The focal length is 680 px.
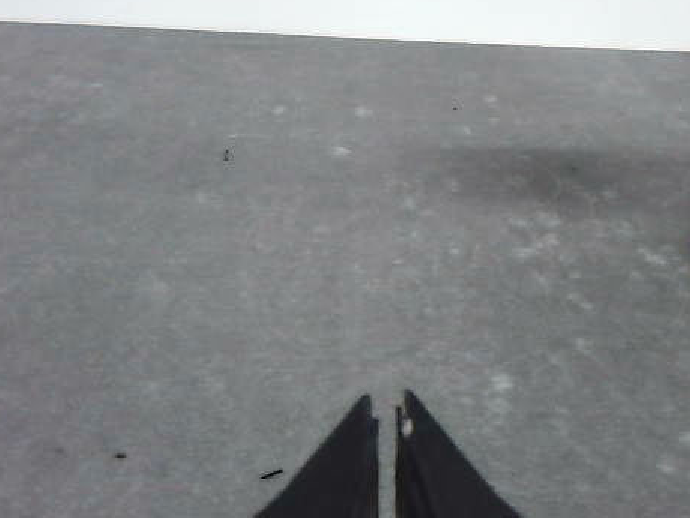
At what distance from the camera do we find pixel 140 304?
329 millimetres

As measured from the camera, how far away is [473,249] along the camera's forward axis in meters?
0.376

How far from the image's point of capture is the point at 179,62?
0.612 m

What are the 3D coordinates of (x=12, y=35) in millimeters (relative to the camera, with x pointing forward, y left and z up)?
(656, 308, 208)

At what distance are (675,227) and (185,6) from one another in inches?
19.80

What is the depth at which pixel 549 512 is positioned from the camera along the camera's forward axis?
0.776 feet

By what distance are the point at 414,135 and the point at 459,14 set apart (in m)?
0.247

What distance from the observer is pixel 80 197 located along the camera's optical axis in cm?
40.9

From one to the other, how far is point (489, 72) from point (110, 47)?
13.78 inches

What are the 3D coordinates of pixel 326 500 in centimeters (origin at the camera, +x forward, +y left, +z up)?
(9.0, 0.2, -3.1)

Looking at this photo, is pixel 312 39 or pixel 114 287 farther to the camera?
pixel 312 39

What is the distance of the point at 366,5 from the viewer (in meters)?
0.676

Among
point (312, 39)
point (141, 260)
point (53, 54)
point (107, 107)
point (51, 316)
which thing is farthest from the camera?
point (312, 39)

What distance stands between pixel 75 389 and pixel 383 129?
0.999 feet

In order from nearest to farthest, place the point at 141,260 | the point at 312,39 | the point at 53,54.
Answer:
the point at 141,260 → the point at 53,54 → the point at 312,39

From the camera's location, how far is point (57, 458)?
253 mm

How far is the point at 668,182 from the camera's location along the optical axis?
0.452 metres

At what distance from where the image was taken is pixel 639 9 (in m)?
0.680

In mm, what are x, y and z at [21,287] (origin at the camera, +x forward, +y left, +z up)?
(337, 153, -14)

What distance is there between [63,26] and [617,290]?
0.589 meters

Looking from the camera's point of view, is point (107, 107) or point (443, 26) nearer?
point (107, 107)

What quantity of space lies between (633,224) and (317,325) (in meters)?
0.212

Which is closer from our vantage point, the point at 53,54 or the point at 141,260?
the point at 141,260
